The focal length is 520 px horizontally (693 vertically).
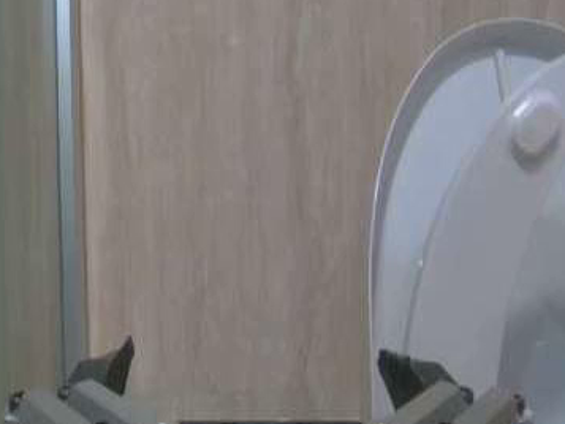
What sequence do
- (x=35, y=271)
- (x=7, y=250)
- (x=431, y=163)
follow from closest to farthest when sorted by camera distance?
(x=431, y=163) → (x=7, y=250) → (x=35, y=271)

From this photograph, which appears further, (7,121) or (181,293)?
(181,293)

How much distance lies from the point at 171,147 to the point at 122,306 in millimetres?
215

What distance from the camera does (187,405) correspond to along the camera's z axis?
84.3 cm

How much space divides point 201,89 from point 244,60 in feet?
0.260

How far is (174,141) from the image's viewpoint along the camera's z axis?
846 mm

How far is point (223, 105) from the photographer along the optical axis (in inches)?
33.41

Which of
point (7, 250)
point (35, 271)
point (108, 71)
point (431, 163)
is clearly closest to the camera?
point (431, 163)

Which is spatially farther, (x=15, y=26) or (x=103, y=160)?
(x=103, y=160)

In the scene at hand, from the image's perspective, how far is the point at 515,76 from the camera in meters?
0.614

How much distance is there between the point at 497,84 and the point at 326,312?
38.6 cm

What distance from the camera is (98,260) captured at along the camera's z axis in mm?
844

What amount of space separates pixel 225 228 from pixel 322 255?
163 mm

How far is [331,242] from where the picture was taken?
0.864 meters

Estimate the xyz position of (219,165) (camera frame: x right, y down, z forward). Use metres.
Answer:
(-0.110, -0.058, 0.850)

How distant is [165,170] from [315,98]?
265 millimetres

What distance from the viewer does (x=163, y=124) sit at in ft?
2.773

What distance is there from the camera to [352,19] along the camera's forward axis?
33.69 inches

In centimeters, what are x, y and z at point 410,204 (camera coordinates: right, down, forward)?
(13.3, -0.6, 56.4)

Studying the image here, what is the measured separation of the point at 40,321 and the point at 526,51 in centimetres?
71.3

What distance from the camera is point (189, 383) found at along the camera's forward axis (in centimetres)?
84.7

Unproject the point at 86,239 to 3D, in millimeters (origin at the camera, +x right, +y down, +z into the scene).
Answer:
(-334, 35, 840)

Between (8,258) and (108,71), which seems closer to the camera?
(8,258)
